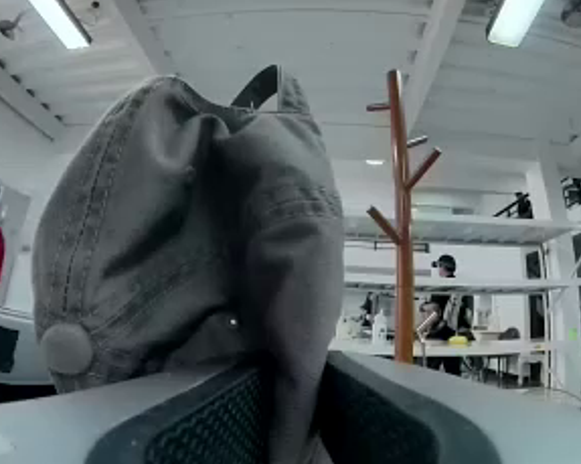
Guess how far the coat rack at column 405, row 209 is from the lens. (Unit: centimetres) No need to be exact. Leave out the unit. 56
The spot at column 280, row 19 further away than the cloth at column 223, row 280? Yep.
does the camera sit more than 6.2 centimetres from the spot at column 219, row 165 Yep.
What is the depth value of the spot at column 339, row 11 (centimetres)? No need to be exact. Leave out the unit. 162
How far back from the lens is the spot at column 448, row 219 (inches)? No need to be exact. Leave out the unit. 76
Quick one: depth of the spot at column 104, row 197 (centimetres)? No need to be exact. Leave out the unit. 10
